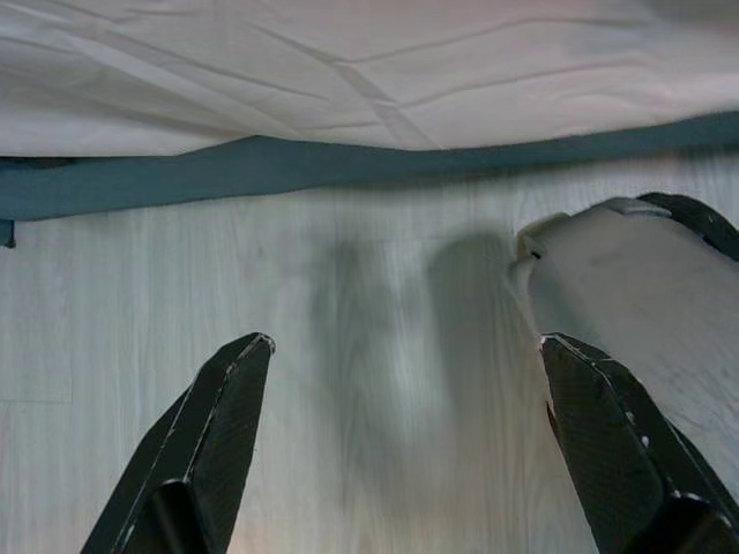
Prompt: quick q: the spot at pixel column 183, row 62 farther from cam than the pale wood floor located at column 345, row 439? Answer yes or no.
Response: No

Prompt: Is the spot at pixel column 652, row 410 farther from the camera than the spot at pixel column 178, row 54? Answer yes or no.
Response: No

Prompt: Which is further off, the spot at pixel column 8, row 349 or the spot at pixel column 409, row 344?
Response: The spot at pixel column 8, row 349

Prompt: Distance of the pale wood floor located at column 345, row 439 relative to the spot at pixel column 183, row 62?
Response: Approx. 0.435 m

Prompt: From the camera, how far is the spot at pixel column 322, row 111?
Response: Approx. 0.237 m

